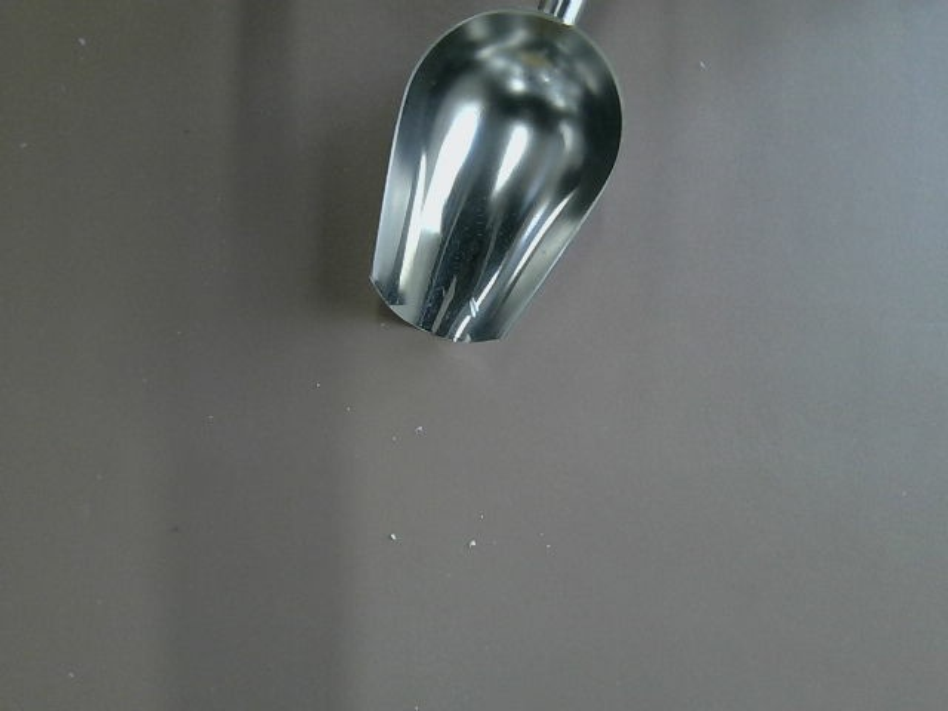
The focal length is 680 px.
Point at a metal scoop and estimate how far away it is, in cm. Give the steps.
Location: (508, 132)
Endpoints: (393, 145), (602, 187)
Size in the image = sqrt((602 - 393)**2 + (187 - 145)**2) = 213 px
True size ~ 9.3 cm
Depth = focal length * true size / size in the image = 680 * 9.3 / 213 = 29.7 cm
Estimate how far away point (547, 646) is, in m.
0.342
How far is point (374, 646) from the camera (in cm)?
33.9
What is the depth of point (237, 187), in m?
0.330
